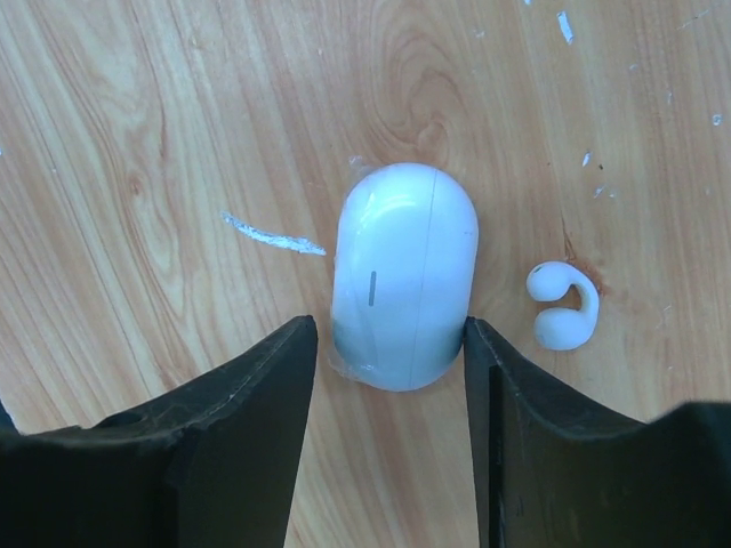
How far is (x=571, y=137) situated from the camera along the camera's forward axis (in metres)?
0.143

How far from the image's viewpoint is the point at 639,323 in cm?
15.6

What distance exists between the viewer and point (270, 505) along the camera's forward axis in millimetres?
102

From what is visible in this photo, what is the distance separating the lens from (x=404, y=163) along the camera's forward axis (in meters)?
0.136

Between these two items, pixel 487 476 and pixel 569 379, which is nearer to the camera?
pixel 487 476

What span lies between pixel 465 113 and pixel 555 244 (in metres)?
0.050

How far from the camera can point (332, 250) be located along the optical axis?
6.20 inches

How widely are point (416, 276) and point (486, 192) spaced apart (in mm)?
39

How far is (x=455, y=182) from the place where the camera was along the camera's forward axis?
135 millimetres

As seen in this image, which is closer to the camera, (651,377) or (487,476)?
(487,476)

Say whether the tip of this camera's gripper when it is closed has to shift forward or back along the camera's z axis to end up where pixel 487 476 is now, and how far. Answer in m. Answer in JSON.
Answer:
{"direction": "back", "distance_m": 0.058}

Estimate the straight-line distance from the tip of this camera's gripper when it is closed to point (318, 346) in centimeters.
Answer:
2.8

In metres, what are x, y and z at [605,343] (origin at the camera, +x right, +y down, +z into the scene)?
(0.081, 0.023, 0.159)

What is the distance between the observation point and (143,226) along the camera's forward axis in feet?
0.525

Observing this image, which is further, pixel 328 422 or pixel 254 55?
pixel 328 422

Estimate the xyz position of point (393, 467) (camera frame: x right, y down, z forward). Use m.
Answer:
(0.010, 0.070, 0.176)

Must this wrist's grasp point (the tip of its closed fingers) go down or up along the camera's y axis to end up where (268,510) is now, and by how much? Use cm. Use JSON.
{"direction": "down", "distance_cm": 3.1}

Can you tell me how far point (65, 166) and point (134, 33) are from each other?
1.80 inches

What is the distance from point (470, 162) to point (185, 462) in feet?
0.376

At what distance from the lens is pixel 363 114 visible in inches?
5.76

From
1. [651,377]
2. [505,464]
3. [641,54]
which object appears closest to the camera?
[505,464]

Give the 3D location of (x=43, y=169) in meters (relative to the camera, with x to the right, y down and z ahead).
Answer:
(-0.099, -0.032, 0.158)

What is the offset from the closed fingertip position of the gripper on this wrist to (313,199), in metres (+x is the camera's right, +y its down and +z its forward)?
(-0.021, -0.040, 0.004)

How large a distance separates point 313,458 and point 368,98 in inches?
4.87

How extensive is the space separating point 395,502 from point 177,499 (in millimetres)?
133

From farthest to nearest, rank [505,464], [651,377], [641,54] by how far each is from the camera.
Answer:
[651,377], [641,54], [505,464]

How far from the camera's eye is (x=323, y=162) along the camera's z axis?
0.151 meters
